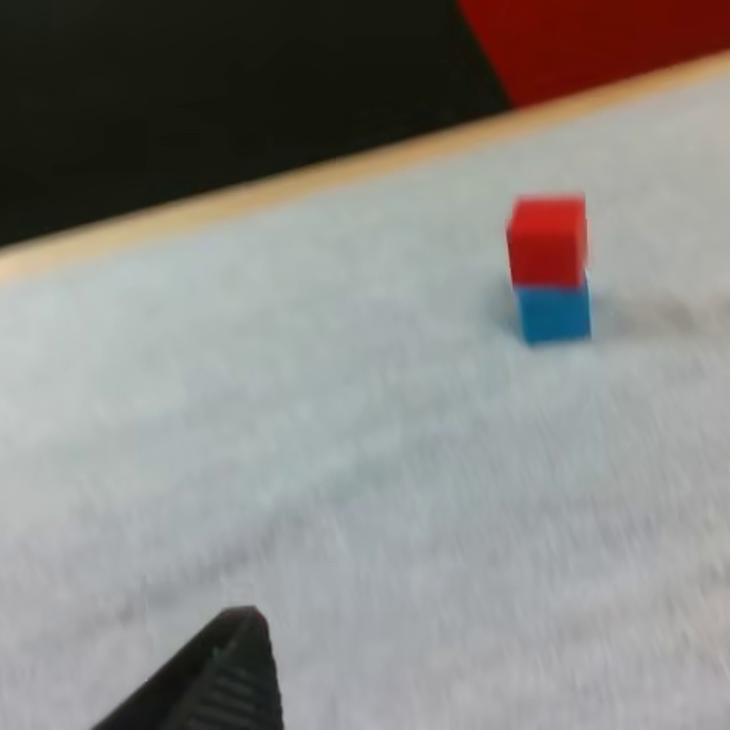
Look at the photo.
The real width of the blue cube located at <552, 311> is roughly 4.0 cm.
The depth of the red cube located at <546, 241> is 49.9 cm.
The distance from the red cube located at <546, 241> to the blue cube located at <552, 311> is 4.7 cm.
